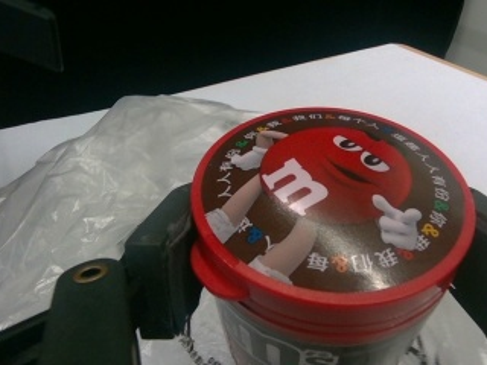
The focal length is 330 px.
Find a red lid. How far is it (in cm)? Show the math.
Pixel: (331, 198)
Edge pixels: (194, 215), (474, 215)
Size in the image = 474 - 194 = 280 px
Actual size ≈ 5.2 cm
Distance from the camera = focal length · actual size / size in the image = 330 · 5.2 / 280 = 6.1 cm
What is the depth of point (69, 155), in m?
0.186
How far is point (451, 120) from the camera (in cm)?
31.9
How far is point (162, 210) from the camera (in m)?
0.070
